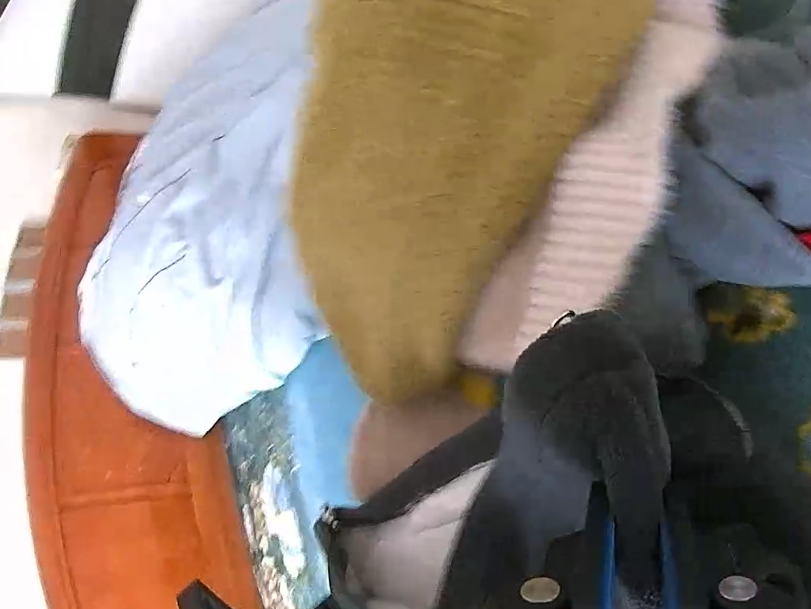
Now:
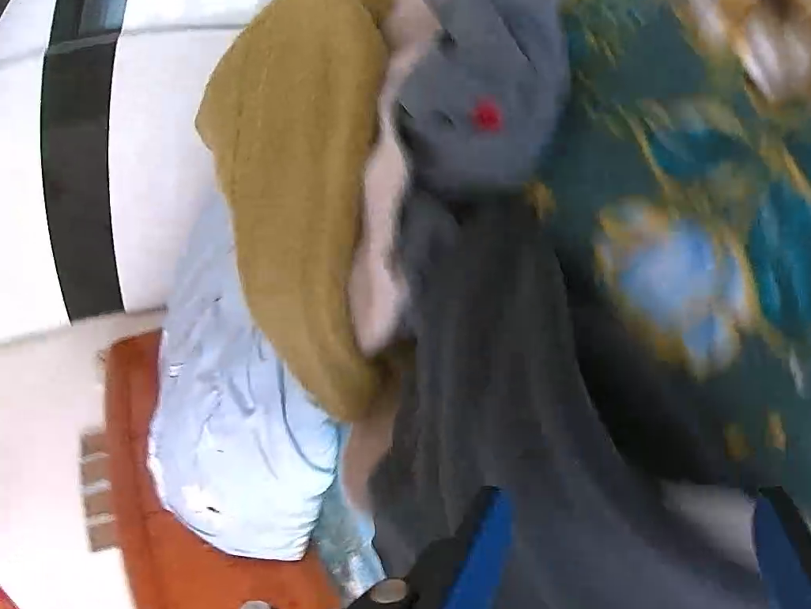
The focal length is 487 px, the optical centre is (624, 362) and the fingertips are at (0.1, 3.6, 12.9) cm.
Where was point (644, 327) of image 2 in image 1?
out of view
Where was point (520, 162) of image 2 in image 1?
[800, 281]
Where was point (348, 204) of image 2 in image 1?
[528, 180]
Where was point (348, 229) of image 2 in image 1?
[514, 213]
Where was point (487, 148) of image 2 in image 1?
[797, 264]
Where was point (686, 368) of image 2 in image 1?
out of view
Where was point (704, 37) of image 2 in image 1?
out of view
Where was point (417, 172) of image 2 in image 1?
[676, 217]
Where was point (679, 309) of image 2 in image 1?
out of view
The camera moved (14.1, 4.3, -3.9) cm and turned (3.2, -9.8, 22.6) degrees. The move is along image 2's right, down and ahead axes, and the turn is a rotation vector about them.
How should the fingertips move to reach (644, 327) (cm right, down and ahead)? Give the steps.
Same point in image 1: out of view, so can't triangulate
Depth: about 21.1 cm
Right of the camera = (x - centre x) * depth / focal length = (644 - 624) * 21.1 / 487 = 0.9 cm
Down from the camera = (y - centre y) * depth / focal length = (327 - 362) * 21.1 / 487 = -1.5 cm
From the fingertips = (right, down, depth) - fingertips = (0.9, -1.5, 21.1) - (0.1, 3.6, 12.9) = (0.8, -5.1, 8.2) cm
Between the fingers? no
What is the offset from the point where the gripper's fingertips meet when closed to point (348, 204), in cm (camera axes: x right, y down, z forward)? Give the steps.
Same point in image 1: (528, 180)
Lens distortion: too large to triangulate
Depth: about 25.9 cm
Right of the camera: about -17.4 cm
Down from the camera: about -9.9 cm
From the fingertips = (right, down, depth) - fingertips = (-17.4, -9.9, 25.9) - (0.1, 3.6, 12.9) = (-17.5, -13.5, 13.0) cm
Between the fingers? no
